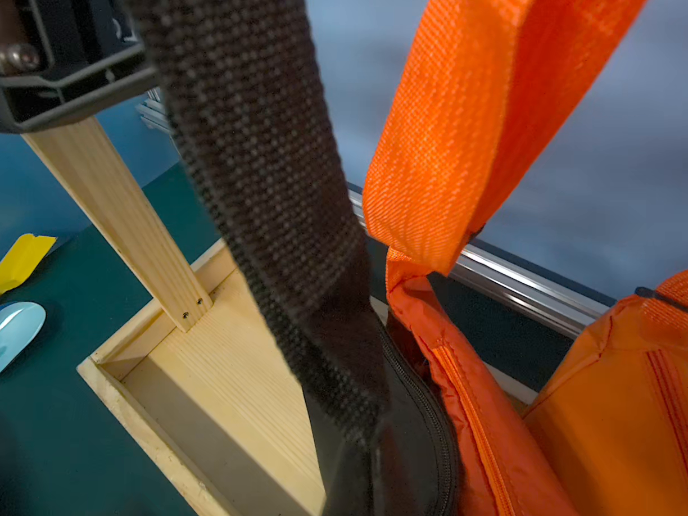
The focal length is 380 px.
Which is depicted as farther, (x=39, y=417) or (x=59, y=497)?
(x=39, y=417)

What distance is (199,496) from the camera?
33.4cm

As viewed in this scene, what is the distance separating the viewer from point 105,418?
0.439 metres

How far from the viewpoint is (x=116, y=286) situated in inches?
21.93

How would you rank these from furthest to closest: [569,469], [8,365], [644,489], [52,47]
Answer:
1. [8,365]
2. [569,469]
3. [644,489]
4. [52,47]

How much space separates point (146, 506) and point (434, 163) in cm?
43.3

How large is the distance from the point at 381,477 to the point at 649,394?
0.245m

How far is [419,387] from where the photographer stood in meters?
0.261

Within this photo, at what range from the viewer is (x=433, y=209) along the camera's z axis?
109 millimetres

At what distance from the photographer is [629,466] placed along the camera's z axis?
0.796 feet

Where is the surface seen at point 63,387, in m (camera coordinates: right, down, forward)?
(-0.333, 0.142, 0.470)

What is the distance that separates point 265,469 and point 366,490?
351 millimetres

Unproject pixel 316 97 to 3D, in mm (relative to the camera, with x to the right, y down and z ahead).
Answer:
(-5, -27, 67)

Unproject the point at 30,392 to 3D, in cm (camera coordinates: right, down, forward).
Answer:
(-37.1, 14.7, 47.1)

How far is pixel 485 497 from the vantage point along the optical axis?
244mm

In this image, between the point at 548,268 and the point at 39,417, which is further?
the point at 39,417

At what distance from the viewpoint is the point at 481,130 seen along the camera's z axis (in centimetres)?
7.9

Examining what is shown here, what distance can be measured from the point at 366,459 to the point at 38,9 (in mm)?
134

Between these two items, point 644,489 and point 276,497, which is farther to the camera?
point 276,497

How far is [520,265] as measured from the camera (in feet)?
1.379

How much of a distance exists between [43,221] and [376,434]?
2.353 feet

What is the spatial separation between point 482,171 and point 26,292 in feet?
2.272

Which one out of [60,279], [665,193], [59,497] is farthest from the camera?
[60,279]
